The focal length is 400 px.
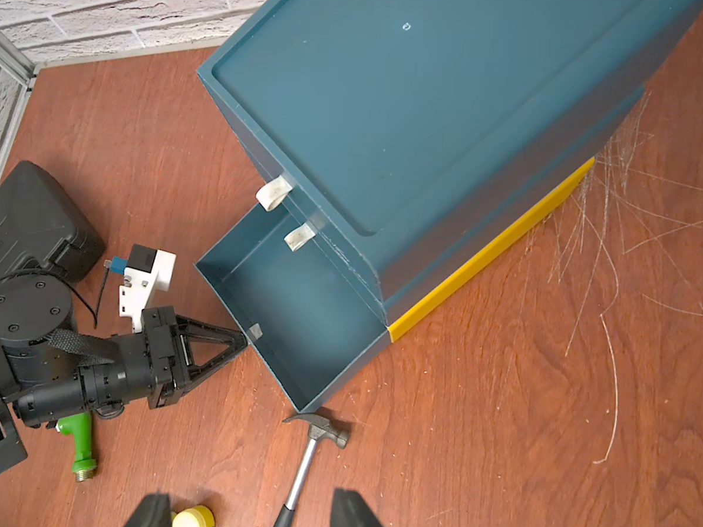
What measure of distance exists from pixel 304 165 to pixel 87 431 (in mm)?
416

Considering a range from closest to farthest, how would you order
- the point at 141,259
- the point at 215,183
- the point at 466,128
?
the point at 466,128
the point at 141,259
the point at 215,183

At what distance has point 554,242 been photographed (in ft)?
1.36

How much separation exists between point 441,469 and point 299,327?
178 mm

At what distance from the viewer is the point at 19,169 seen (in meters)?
0.49

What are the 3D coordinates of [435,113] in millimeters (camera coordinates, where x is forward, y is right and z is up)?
(223, 39, 70)

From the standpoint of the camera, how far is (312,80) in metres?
0.24

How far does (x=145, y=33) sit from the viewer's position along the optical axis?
23.62 inches

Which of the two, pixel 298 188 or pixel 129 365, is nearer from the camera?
pixel 298 188

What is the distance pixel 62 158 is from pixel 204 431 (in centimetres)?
46.6

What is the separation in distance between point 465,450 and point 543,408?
0.232ft

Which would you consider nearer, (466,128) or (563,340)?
(466,128)

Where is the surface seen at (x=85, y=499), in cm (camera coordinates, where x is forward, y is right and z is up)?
(39.2, -31.0, -25.9)

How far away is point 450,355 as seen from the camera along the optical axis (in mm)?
397

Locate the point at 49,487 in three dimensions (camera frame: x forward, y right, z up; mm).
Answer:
(400, -369, -259)

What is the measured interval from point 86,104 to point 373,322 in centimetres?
55.8

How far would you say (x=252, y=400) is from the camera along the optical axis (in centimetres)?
40.6

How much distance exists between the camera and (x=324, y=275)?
43.5cm

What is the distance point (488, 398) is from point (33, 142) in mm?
733

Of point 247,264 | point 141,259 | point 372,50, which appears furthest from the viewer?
point 247,264

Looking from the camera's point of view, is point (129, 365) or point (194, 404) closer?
point (129, 365)

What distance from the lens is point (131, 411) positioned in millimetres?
417

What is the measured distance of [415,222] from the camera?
20.5cm
